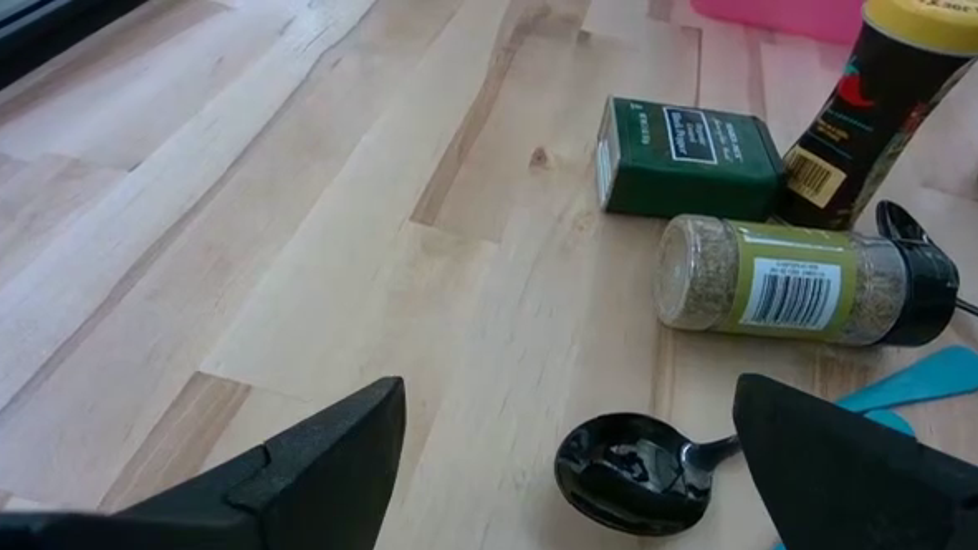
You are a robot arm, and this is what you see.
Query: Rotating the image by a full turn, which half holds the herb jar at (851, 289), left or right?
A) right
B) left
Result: A
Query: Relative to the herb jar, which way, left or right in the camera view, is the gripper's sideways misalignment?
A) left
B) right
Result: A
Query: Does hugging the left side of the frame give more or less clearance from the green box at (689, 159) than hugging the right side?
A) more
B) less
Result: A
